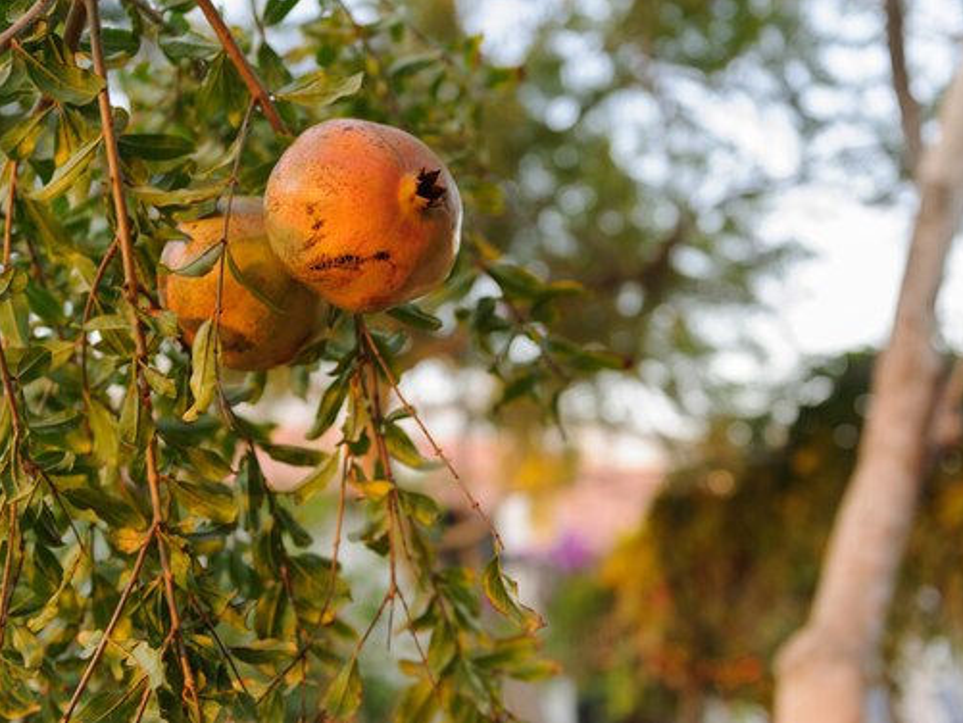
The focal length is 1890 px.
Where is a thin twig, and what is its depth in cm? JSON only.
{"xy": [137, 333], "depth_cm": 76.5}
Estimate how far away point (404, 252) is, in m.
0.772
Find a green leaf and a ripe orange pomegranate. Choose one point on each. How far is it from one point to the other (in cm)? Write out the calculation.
Green leaf: pixel (202, 370), depth ≈ 74.4 cm
Ripe orange pomegranate: pixel (364, 214), depth ≈ 76.7 cm
Offset in the image plane ≈ 8.8 cm
Depth offset = 76.7 − 74.4 = 2.3 cm
Total distance = √(offset in the image plane² + depth offset²) = √(8.8² + 2.3²) = 9.1 cm
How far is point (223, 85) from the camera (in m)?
0.888
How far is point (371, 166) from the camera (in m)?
0.770
